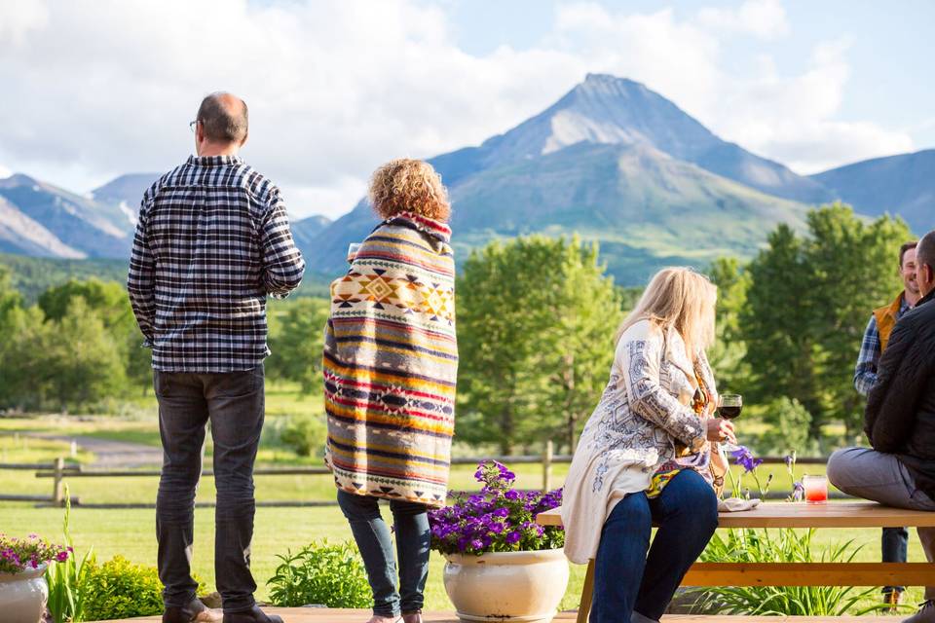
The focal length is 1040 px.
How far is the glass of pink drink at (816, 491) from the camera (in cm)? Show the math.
Endpoints: (815, 475), (815, 503)
Physical span: about 11.4 cm
Apparent span = 503 - 475 = 28 px
Depth = focal length * physical span / apparent span = 1040 * 11.4 / 28 = 423.4 cm
